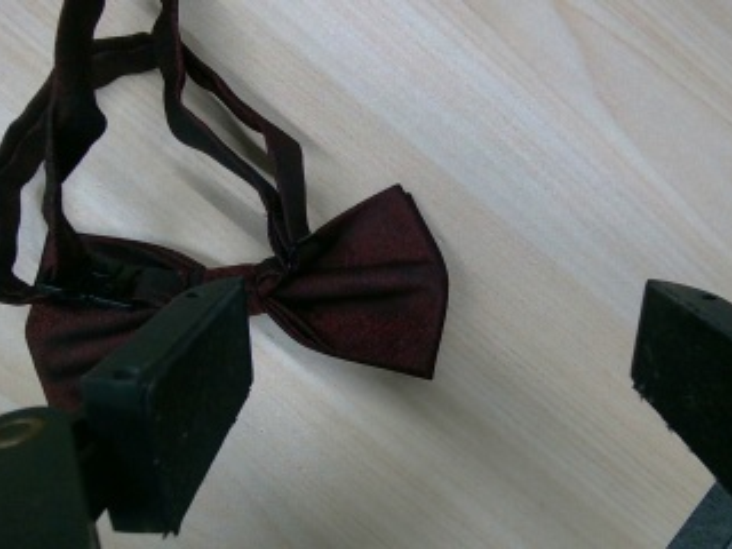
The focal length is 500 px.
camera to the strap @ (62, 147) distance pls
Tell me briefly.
Maybe 15.8 cm.
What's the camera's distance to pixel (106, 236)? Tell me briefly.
Approximately 16.1 cm.
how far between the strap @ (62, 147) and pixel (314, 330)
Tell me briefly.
Roughly 9.5 cm.
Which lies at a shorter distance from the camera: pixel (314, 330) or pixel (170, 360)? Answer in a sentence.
That's pixel (170, 360).
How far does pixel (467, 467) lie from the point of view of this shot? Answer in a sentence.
I'd say 15.9 cm.
